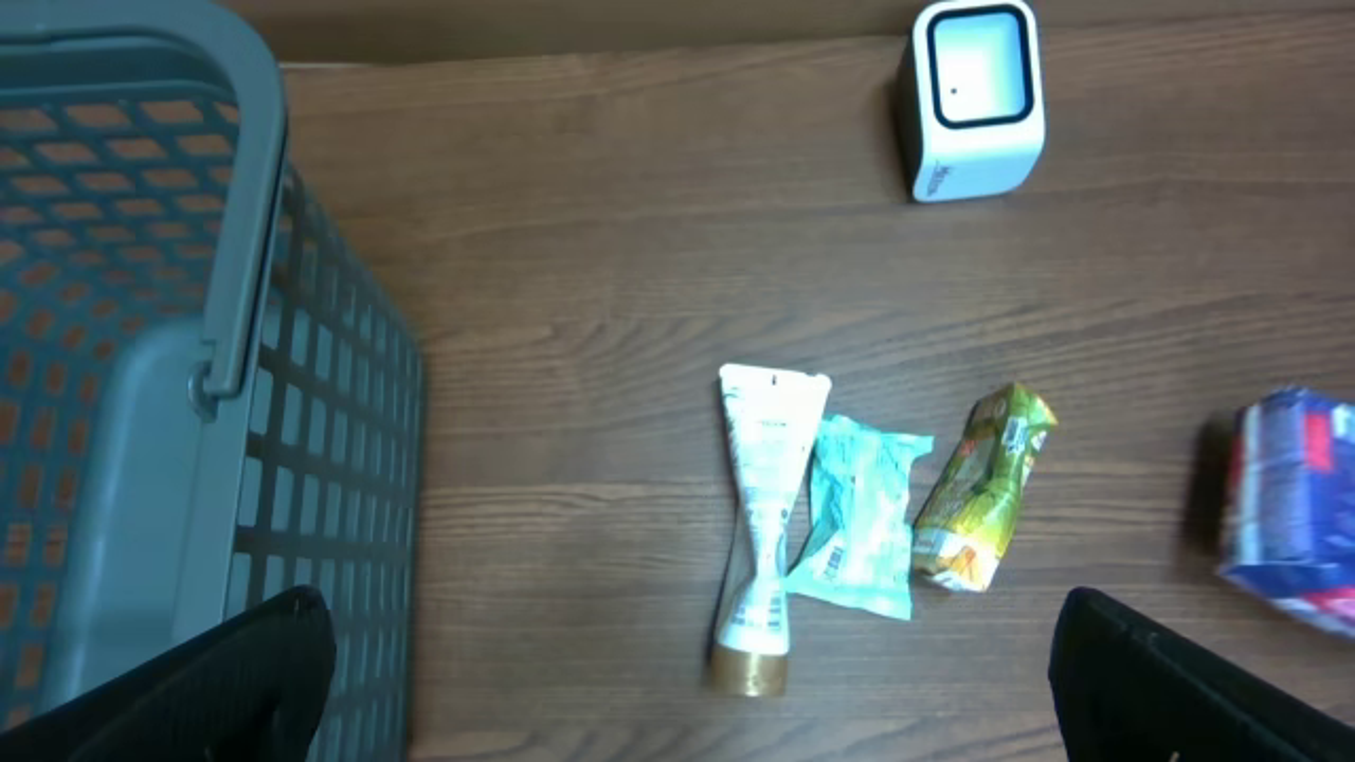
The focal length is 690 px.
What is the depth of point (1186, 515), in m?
0.472
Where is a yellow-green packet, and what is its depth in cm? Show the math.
Pixel: (970, 511)
Edges: (937, 583), (1032, 392)
Span in pixels = sqrt((1032 - 937)^2 + (583 - 392)^2) = 213 px
Real span: about 13.7 cm
Depth = focal length * real span / span in pixels = 690 * 13.7 / 213 = 44.4 cm
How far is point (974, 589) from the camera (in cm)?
41.9
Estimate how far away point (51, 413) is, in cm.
45.2
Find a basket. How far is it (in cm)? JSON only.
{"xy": [214, 369], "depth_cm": 22.7}
